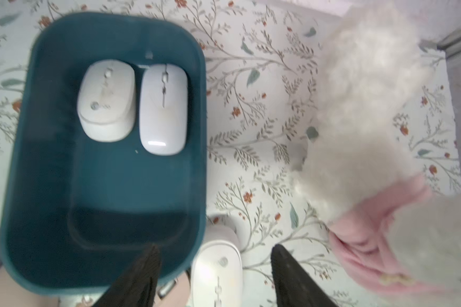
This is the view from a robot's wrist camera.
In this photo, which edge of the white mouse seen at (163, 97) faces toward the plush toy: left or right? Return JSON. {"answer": "right"}
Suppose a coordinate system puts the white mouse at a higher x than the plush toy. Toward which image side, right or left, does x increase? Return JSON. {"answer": "left"}
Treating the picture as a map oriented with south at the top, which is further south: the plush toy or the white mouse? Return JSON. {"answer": "the white mouse"}
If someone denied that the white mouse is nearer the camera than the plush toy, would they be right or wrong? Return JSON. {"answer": "right"}
